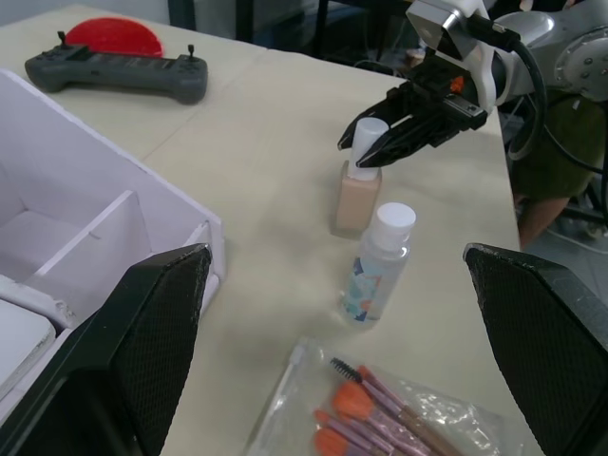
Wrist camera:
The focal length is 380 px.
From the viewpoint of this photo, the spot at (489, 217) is 392 mm away.
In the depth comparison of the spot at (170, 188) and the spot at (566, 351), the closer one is the spot at (566, 351).
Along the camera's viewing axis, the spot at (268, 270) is 313 mm out.
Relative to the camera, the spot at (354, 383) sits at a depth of 242 mm.
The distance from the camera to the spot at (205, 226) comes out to 247 mm.
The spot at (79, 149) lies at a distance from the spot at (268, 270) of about 161 mm.
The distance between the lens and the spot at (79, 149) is 244 mm.
